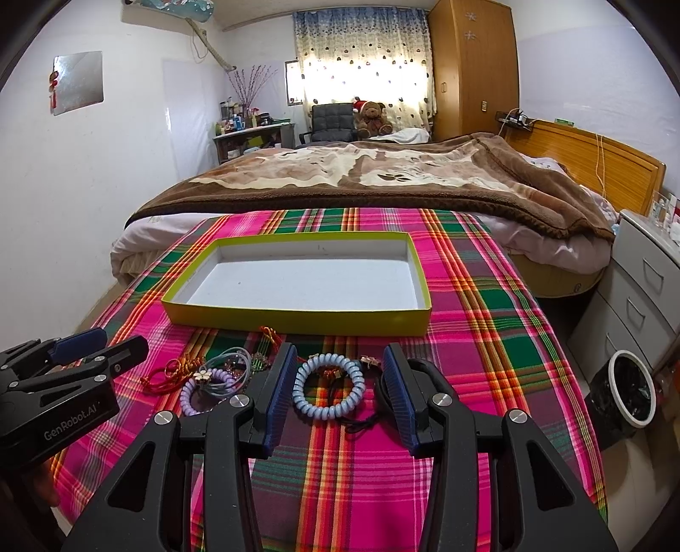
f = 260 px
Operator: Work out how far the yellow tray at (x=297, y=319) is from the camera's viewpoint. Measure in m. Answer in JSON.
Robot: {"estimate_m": 0.223}
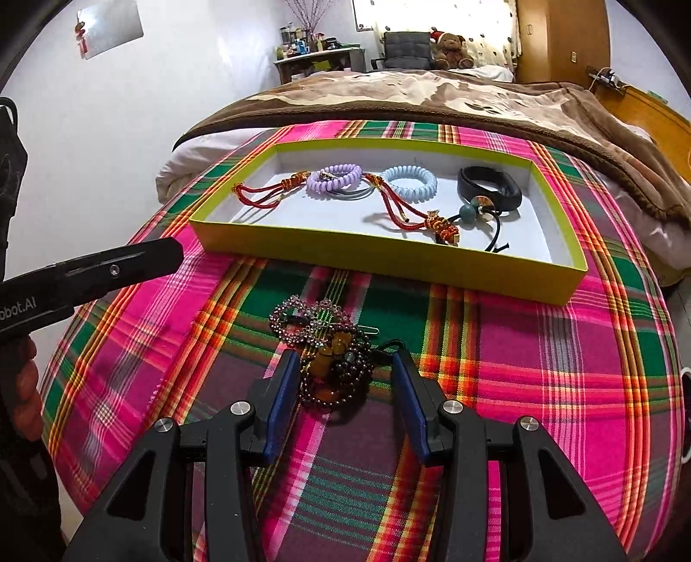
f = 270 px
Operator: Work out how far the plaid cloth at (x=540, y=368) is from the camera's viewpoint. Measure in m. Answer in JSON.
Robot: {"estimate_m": 0.108}
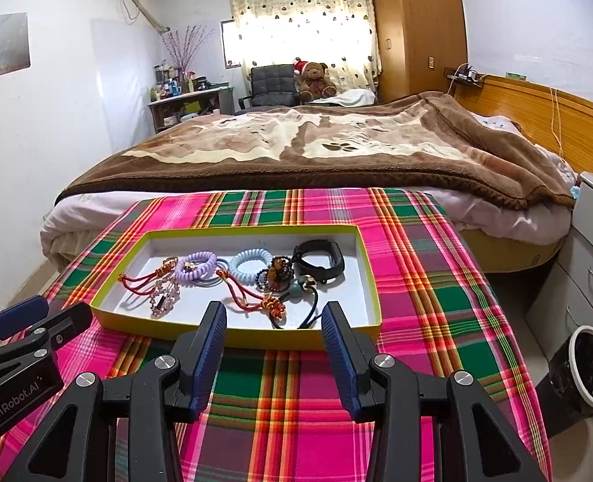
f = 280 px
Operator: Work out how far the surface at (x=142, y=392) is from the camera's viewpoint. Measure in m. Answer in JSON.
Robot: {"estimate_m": 0.057}
